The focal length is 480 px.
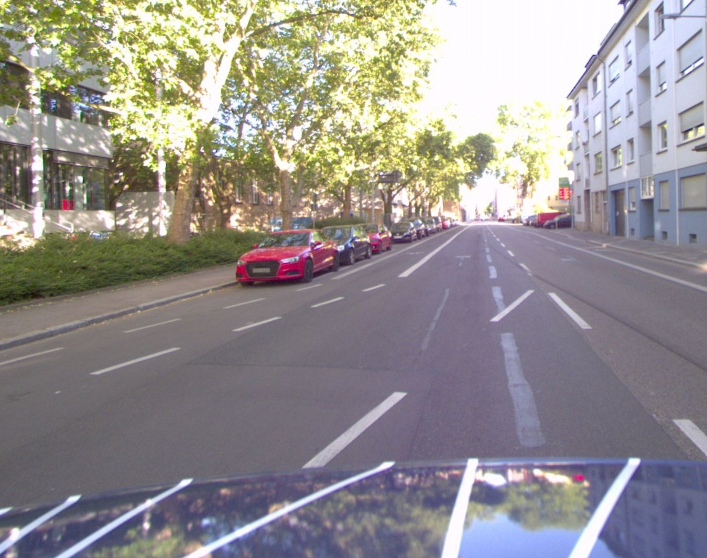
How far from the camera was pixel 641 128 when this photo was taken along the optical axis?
22.0 meters

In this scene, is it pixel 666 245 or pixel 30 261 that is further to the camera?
pixel 666 245

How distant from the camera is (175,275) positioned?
15351mm

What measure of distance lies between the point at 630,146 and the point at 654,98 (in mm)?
4826

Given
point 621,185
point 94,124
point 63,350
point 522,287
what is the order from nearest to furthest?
point 63,350 < point 522,287 < point 621,185 < point 94,124

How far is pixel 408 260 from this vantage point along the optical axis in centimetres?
1910

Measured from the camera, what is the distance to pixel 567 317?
718cm

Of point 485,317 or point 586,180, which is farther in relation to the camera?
point 586,180

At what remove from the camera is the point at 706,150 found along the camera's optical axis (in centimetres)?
1339

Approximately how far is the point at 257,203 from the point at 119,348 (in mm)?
48223

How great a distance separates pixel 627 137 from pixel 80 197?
31406mm

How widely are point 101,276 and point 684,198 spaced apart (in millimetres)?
20275

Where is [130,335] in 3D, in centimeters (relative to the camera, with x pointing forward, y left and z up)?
(908, 337, -83)

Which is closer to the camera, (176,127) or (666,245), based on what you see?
(176,127)

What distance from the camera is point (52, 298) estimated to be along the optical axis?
1171 centimetres

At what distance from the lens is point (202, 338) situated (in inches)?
324

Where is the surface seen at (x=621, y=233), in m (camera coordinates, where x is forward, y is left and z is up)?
(27.45, -17.30, 2.76)

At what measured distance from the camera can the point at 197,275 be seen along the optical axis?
53.1ft

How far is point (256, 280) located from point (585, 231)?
102 ft

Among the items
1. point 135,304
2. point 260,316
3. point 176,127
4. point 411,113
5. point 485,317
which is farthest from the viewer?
point 411,113

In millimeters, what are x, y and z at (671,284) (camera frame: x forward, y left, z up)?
(9768, -7409, -218)

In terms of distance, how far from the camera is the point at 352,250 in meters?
18.1

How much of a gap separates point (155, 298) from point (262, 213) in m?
44.4
